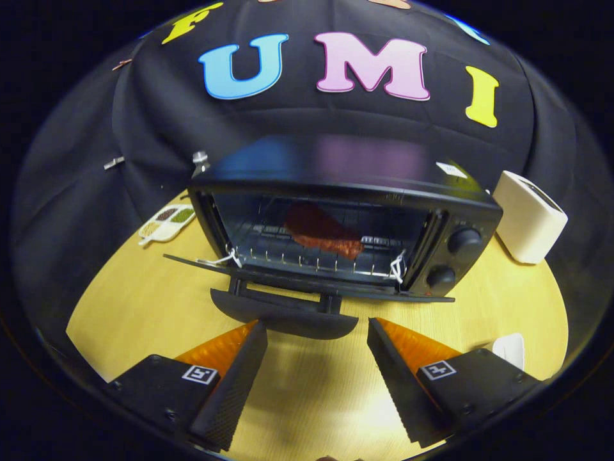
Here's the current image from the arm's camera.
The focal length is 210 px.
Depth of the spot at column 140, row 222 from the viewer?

About 72.5 cm

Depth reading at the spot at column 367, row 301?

About 27.0 cm

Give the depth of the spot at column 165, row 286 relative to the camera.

About 29.9 cm

